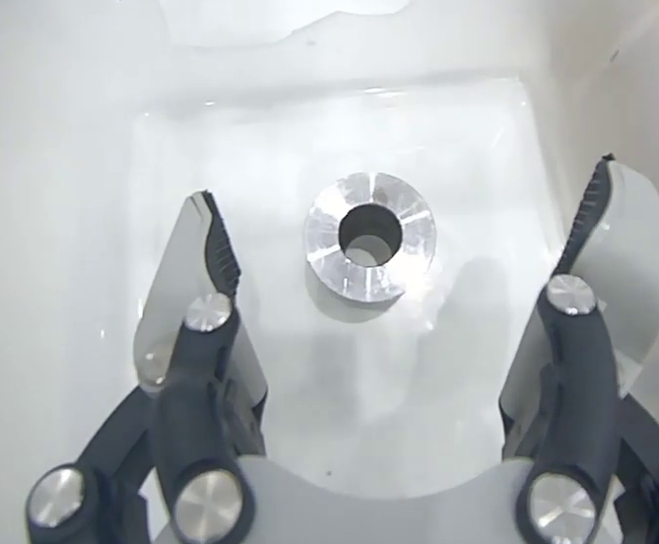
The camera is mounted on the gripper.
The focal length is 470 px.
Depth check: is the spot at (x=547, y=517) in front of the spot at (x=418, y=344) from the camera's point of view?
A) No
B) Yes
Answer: B)
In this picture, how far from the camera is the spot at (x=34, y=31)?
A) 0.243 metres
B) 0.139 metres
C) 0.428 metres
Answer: B)
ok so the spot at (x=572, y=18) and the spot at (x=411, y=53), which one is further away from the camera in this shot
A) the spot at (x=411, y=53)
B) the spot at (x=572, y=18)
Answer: A)
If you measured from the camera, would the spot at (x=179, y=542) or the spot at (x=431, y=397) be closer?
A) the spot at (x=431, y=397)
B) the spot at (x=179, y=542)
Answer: B)
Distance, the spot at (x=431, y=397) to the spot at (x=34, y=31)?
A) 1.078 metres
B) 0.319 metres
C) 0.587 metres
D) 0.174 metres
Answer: D)
